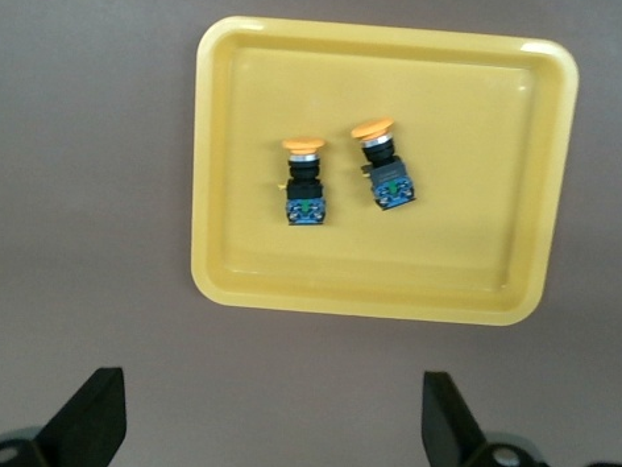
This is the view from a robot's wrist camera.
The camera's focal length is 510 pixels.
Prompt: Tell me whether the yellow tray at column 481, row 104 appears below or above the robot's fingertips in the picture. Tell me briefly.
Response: The yellow tray at column 481, row 104 appears above the robot's fingertips in the picture.

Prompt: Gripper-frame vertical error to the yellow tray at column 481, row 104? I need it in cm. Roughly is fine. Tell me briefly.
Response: It's 11 centimeters up.

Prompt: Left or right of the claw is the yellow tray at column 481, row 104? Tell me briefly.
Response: For the yellow tray at column 481, row 104, it's right.

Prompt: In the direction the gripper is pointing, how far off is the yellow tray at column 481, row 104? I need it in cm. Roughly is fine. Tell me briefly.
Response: Roughly 32 centimeters.

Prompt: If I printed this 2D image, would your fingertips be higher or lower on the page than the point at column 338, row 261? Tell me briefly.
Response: In the 2D image, the fingertips appear lower than the point at column 338, row 261.

